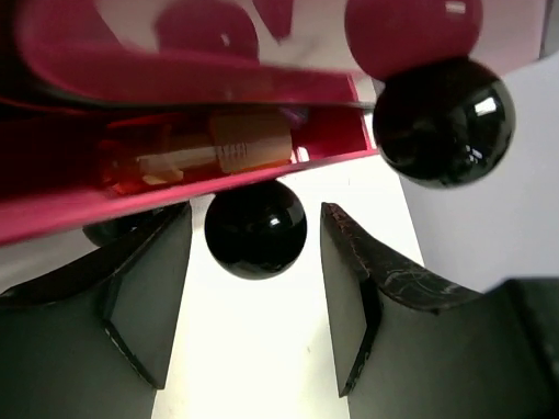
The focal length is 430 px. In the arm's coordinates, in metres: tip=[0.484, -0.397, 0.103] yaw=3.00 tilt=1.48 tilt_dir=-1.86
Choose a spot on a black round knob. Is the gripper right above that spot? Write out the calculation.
Black round knob: at (255, 228)
Spot straight below the gripper: (253, 211)
Gap right in the picture ~ -0.011 m
Gap up in the picture ~ -0.013 m
Picture right, in the arm's axes = (cos(yaw), sin(yaw)) = (cos(3.00), sin(3.00)) = (-0.990, 0.141)
Picture up, in the arm's axes = (-sin(yaw), cos(yaw)) = (-0.141, -0.990)
Move = gap right * picture right + gap up * picture up = -0.011 * (-0.990, 0.141) + (-0.013) * (-0.141, -0.990) = (0.013, 0.011) m
New position = tip + move = (0.484, -0.397) + (0.013, 0.011) = (0.497, -0.386) m
Length of the move = sqrt(0.013**2 + 0.011**2) = 0.017 m
Lined up (within 0.02 m)? 0.017 < 0.02, so yes
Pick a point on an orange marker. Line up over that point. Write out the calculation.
Orange marker: at (201, 154)
Spot straight below the gripper: (253, 211)
Gap right in the picture ~ -0.046 m
Gap up in the picture ~ -0.006 m, ignoring height (the point only appears above the landing spot because of the viewpoint)
Picture right, in the arm's axes = (cos(yaw), sin(yaw)) = (cos(3.00), sin(3.00)) = (-0.990, 0.141)
Picture up, in the arm's axes = (-sin(yaw), cos(yaw)) = (-0.141, -0.990)
Move = gap right * picture right + gap up * picture up = -0.046 * (-0.990, 0.141) + (-0.006) * (-0.141, -0.990) = (0.046, -0.001) m
New position = tip + move = (0.484, -0.397) + (0.046, -0.001) = (0.530, -0.398) m
Length of the move = sqrt(0.046**2 + (-0.001)**2) = 0.046 m
Lined up already (within 0.02 m)? 0.046 >= 0.02, so no
